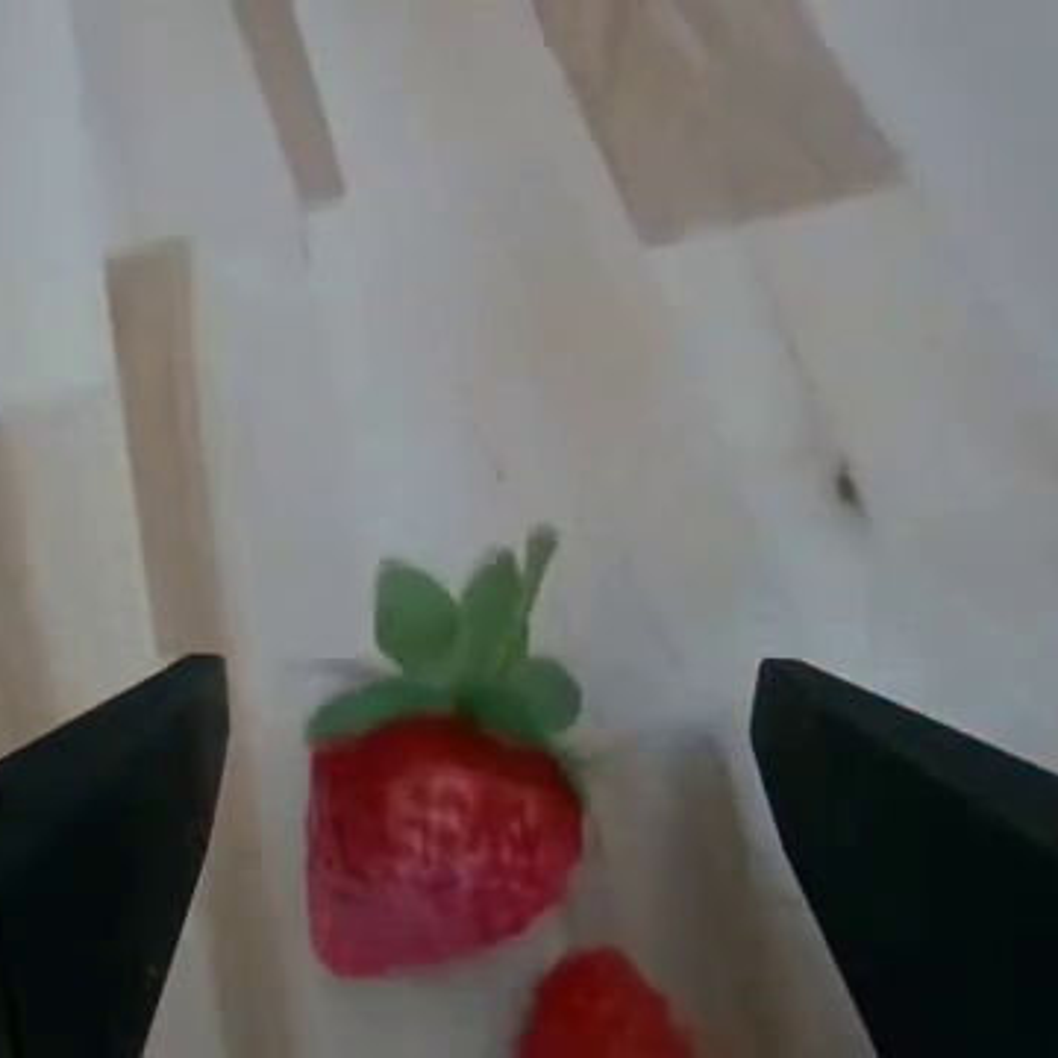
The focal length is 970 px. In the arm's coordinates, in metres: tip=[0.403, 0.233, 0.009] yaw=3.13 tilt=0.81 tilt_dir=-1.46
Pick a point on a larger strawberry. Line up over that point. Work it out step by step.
Larger strawberry: pixel (448, 833)
Where the gripper would land: (502, 698)
Offset right in the picture ≈ -0.006 m
Offset up in the picture ≈ -0.016 m
Picture right, in the arm's axes = (cos(yaw), sin(yaw)) = (cos(3.13), sin(3.13)) = (-1.000, 0.012)
Picture up, in the arm's axes = (-sin(yaw), cos(yaw)) = (-0.012, -1.000)
Move = offset right · picture right + offset up · picture up = -0.006 · (-1.000, 0.012) + (-0.016) · (-0.012, -1.000) = (0.006, 0.016) m
New position = tip + move = (0.403, 0.233) + (0.006, 0.016) = (0.409, 0.249) m
Length of the move = √(0.006² + 0.016²) = 0.017 m
Lined up before moving (within 0.02 m)? 0.017 < 0.02, so yes
